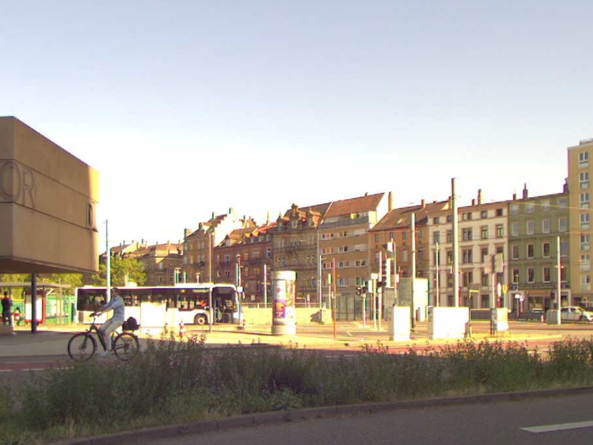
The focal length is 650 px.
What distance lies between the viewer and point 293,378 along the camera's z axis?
9.33 meters

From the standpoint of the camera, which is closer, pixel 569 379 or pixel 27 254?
pixel 569 379

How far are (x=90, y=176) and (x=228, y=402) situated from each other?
24.2 m

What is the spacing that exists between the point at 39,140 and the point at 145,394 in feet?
63.2

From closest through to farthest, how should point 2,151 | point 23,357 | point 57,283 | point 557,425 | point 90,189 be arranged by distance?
1. point 557,425
2. point 23,357
3. point 2,151
4. point 90,189
5. point 57,283

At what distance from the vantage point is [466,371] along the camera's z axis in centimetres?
1069

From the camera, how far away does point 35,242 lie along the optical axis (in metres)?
23.7

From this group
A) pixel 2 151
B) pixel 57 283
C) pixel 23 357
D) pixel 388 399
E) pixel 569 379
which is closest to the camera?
pixel 388 399

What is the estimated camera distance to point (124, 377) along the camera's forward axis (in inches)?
295

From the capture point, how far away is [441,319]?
89.5 feet

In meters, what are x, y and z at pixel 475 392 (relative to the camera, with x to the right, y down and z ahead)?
(2.60, 2.38, 9.41)

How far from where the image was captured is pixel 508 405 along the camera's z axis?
8921mm

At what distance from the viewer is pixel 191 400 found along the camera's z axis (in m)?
7.16

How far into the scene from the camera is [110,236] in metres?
43.3

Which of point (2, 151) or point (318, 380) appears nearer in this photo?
point (318, 380)

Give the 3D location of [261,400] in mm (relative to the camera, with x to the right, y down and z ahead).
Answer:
(-436, 2115, 7790)

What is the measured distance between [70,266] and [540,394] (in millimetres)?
23587

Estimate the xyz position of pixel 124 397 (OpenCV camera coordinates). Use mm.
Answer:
(-1974, 1928, 7160)

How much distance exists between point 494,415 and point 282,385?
8.81 ft

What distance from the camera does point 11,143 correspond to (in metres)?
22.0

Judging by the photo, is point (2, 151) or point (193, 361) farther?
point (2, 151)

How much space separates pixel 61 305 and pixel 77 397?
4895 centimetres

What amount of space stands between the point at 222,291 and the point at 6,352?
2928 centimetres
